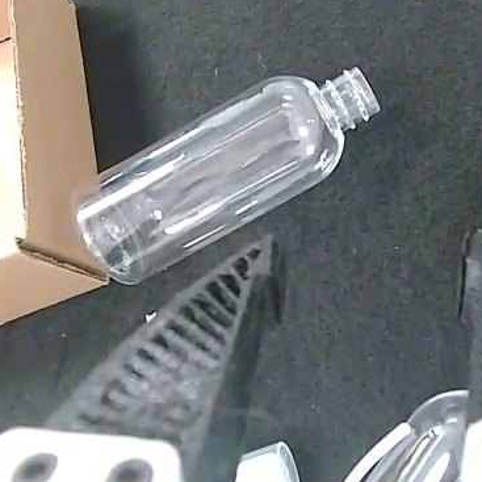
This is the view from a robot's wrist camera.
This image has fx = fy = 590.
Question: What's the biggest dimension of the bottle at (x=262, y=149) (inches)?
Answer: 4.3 inches

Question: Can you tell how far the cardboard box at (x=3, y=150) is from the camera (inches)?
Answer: 10.9 inches

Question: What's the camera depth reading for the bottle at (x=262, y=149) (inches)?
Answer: 8.0 inches

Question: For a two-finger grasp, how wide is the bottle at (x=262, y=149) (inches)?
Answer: 1.6 inches

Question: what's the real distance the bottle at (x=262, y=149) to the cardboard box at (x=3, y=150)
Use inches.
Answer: 5.8 inches

